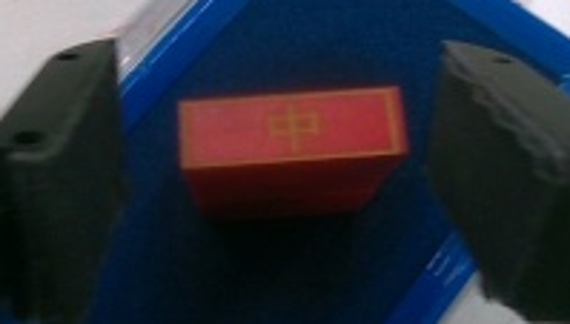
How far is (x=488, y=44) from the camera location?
0.469ft

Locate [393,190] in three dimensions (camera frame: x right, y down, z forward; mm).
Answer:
(22, 6, 133)

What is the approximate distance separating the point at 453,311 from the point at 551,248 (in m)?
0.064

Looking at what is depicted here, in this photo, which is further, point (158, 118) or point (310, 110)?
point (158, 118)

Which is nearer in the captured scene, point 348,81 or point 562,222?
point 562,222

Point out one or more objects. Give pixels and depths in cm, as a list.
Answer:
- red block (287, 147): 9.2 cm

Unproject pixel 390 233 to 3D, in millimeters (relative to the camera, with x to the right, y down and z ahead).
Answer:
(21, 15, 130)

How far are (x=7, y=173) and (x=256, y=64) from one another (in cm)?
7.4

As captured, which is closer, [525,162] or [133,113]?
[525,162]

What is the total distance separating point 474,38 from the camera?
143 mm

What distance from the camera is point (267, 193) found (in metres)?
0.109

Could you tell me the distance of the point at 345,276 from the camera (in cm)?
12.7

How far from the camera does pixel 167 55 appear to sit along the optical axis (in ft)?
0.442

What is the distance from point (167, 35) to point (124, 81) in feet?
0.046

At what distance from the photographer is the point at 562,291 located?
0.272 ft

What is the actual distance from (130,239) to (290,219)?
0.033 metres

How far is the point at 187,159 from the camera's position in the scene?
0.091m

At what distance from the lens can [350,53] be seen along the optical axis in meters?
0.141
